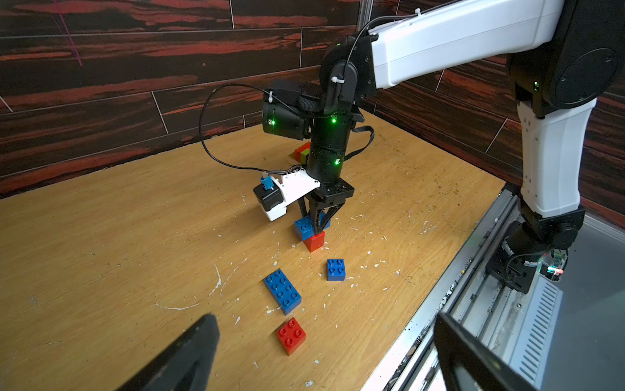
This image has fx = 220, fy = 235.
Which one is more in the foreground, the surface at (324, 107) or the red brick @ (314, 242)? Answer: The surface at (324, 107)
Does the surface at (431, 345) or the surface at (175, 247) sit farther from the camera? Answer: The surface at (175, 247)
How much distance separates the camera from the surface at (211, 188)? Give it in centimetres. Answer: 54 centimetres
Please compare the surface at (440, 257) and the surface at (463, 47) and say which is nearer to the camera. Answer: The surface at (463, 47)
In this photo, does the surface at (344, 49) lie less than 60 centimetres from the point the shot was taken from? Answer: Yes
